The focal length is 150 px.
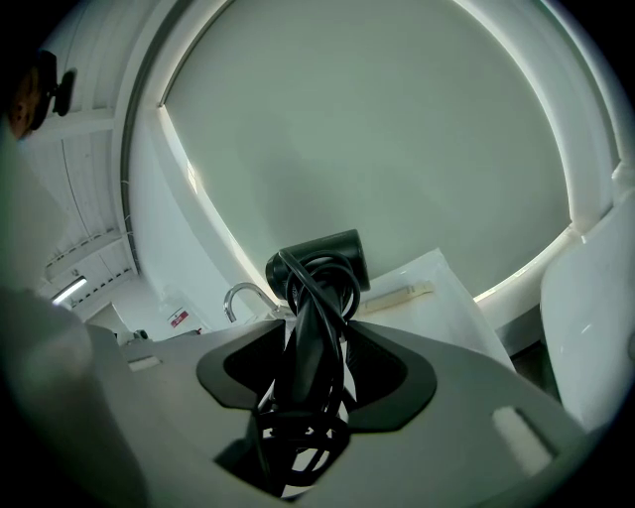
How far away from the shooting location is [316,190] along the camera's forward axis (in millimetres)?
487

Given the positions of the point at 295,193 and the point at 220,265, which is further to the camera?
the point at 220,265

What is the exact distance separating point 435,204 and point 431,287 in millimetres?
248

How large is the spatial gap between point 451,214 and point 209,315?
1701mm

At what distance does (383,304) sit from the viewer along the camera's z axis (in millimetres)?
378

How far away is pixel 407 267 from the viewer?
37.1cm

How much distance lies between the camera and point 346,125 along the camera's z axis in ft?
1.19

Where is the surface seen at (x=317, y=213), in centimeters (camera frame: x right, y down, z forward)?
(-0.1, -13.1, 52.2)

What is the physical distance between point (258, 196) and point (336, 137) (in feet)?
1.24

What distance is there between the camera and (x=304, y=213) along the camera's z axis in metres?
0.54

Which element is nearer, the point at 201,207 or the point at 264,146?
the point at 264,146

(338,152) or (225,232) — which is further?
(225,232)

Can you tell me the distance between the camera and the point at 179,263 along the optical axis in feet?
3.01

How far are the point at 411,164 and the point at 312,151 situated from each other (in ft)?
1.01

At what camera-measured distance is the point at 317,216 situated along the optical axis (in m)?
0.53

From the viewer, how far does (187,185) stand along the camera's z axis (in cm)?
65.5

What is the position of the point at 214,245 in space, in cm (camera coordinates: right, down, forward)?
(-58.4, -2.9, 74.8)
